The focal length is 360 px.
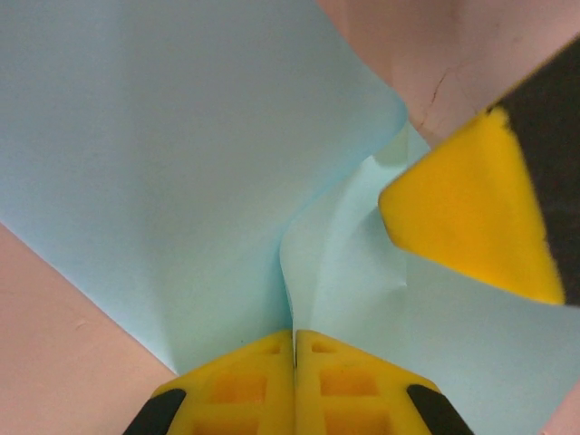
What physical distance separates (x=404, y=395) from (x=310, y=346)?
25mm

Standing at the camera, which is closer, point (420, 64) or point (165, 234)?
point (165, 234)

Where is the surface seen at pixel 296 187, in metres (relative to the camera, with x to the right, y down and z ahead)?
(0.002, -0.008, 0.099)

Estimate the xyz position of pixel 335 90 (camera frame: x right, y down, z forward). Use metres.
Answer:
(0.013, -0.038, 0.105)

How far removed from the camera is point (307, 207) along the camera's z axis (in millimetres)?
100

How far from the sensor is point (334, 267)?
10.1cm

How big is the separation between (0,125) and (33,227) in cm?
2.3

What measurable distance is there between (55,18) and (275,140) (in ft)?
0.19

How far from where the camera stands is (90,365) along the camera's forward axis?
0.259 ft

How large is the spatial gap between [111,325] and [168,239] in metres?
0.02

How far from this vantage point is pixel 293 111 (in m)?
0.10

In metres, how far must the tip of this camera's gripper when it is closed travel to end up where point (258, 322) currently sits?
0.01

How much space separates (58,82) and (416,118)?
0.328 feet

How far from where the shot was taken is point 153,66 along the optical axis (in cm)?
8.8

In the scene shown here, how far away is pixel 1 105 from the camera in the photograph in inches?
2.99

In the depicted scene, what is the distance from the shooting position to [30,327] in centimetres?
7.5

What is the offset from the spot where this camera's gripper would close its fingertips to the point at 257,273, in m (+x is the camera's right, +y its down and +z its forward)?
(-0.010, -0.020, 0.000)

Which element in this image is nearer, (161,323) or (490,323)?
(161,323)

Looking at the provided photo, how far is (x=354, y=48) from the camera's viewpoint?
10.9 centimetres

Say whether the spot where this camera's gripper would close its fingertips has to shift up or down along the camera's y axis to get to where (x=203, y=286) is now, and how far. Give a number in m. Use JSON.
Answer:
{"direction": "up", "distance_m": 0.017}

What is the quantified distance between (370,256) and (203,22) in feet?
0.26

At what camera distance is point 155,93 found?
0.09 m

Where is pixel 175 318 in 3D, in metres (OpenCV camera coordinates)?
(-0.028, 0.025, 0.086)

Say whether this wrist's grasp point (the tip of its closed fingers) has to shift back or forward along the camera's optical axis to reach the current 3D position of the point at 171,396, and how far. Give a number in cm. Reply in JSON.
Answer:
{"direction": "back", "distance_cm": 3.2}

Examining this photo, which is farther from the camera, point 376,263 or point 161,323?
point 376,263
